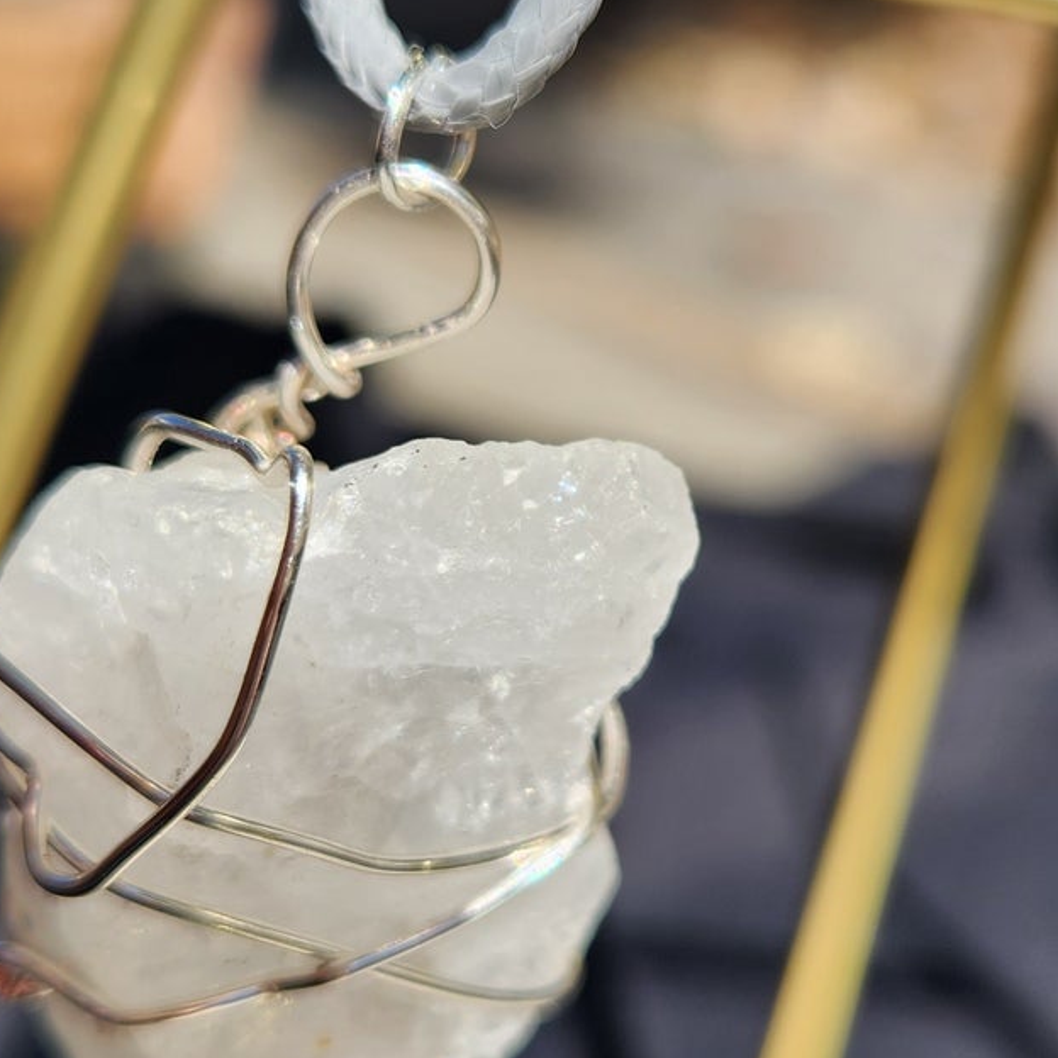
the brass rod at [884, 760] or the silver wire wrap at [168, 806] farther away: brass rod
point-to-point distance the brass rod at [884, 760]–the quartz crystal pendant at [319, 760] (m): 0.062
